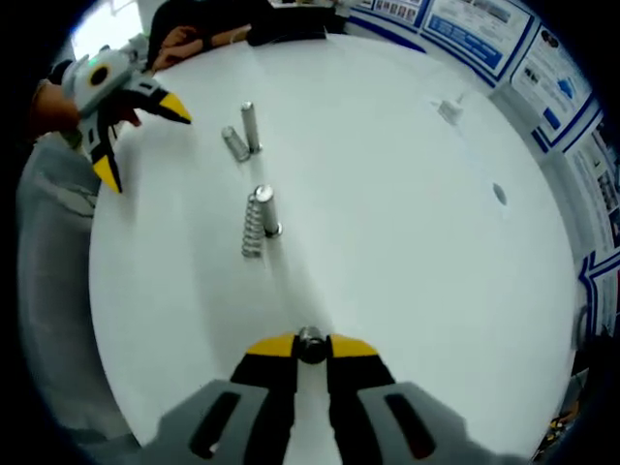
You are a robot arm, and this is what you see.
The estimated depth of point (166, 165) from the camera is 18.1 cm.
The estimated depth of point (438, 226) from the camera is 18.5 cm.
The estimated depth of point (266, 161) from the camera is 19.1 cm.
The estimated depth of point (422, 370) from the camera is 13.6 cm.
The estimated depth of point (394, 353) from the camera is 14.1 cm.
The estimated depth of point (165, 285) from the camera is 14.0 cm.
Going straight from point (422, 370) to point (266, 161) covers 25.0 cm.
